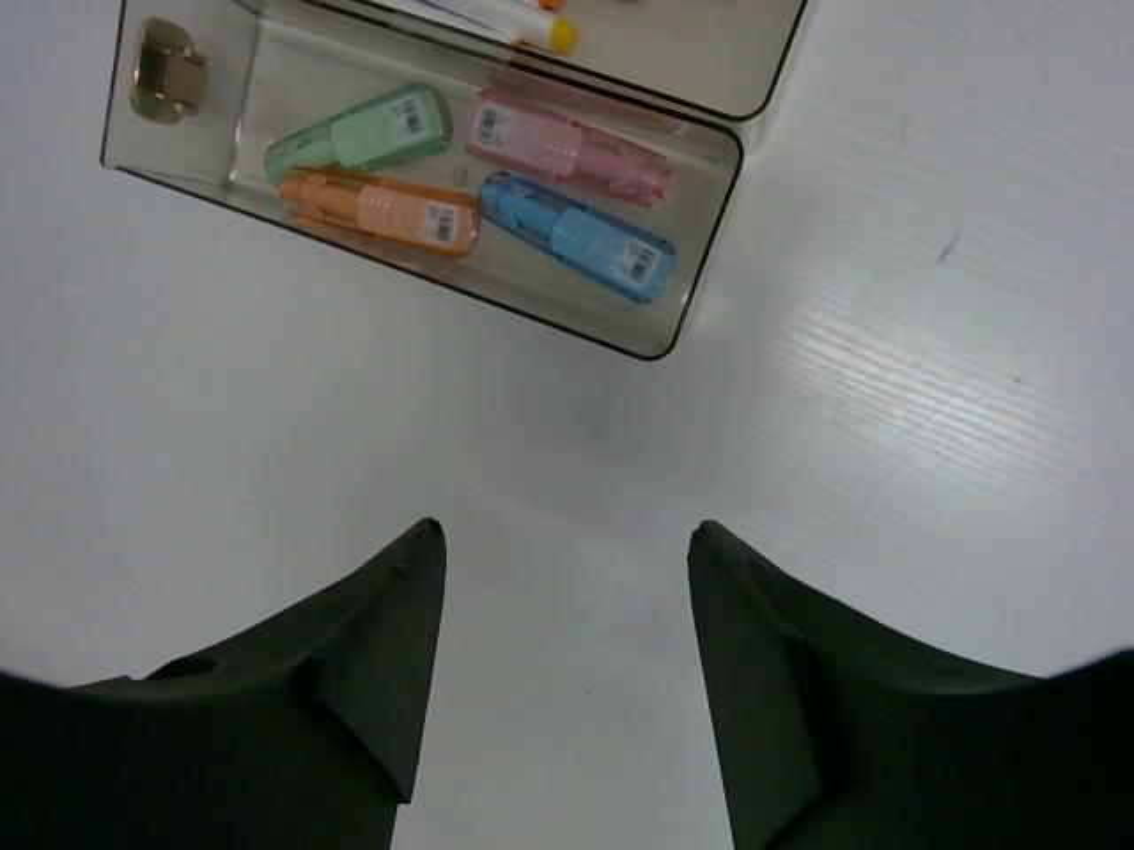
The true width of the orange-ended pen is 23 mm.
The orange-ended pen appears at a camera distance of 286 mm.
The longest visible dimension of the orange-ended pen is 87 mm.
